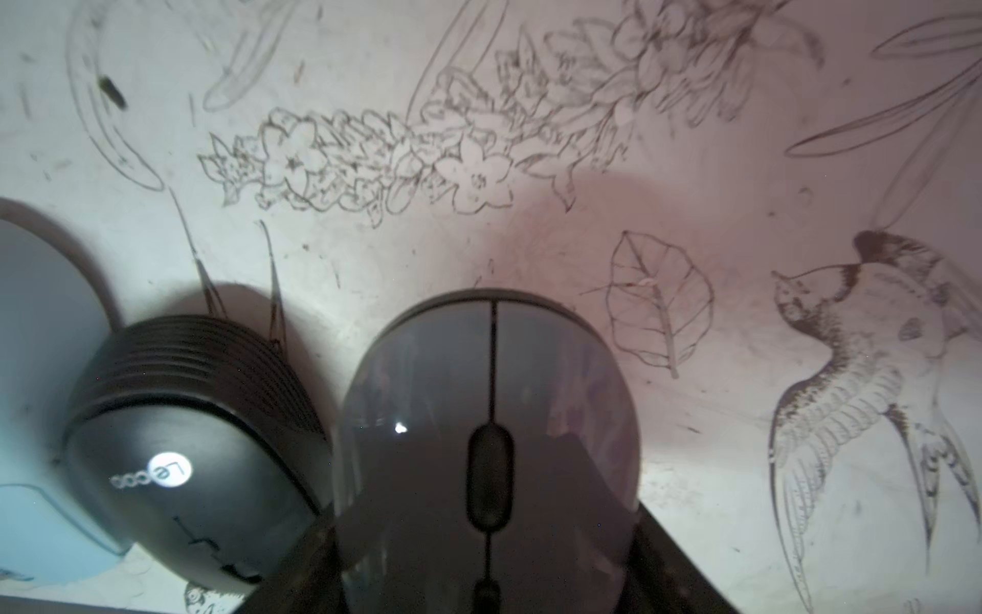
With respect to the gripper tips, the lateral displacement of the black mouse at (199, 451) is 0.07m left.
